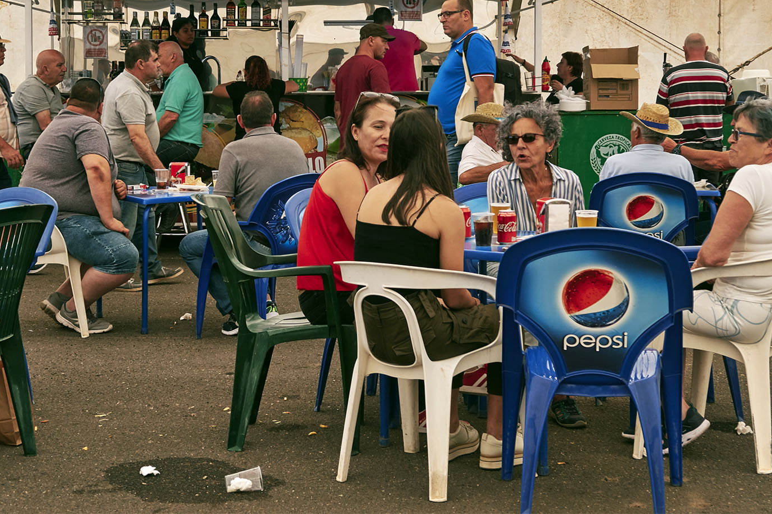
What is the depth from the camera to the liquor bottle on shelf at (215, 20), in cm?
1018.8
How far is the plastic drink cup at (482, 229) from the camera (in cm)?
366.0
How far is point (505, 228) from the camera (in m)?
3.71
